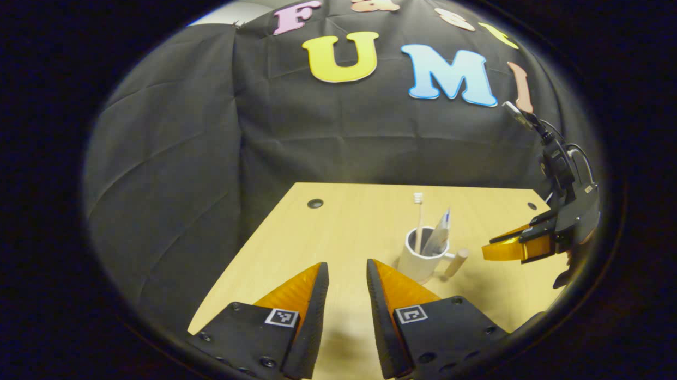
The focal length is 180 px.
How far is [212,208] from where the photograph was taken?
719mm

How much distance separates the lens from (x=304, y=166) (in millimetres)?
824

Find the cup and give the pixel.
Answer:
(421,258)

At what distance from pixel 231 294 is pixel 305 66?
97.7 cm

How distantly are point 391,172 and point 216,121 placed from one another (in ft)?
3.01

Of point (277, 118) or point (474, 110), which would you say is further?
point (277, 118)

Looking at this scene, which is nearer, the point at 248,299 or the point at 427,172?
the point at 248,299

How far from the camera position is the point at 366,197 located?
0.66m

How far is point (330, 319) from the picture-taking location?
0.858 ft

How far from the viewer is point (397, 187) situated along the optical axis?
0.70 m

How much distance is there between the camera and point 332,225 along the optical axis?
53.3 cm

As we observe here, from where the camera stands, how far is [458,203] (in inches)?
22.03

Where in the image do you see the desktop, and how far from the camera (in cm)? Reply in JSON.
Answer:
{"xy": [342, 220], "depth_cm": 54.9}

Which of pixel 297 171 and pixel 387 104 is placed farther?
pixel 297 171

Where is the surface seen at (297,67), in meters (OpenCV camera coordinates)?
(-0.192, -0.641, 0.596)

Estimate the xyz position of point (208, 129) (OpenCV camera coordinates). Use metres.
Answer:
(-0.637, -0.334, 0.631)

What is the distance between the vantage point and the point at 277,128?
76.4cm

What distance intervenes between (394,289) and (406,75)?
2.534ft

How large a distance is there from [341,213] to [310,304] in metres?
0.51
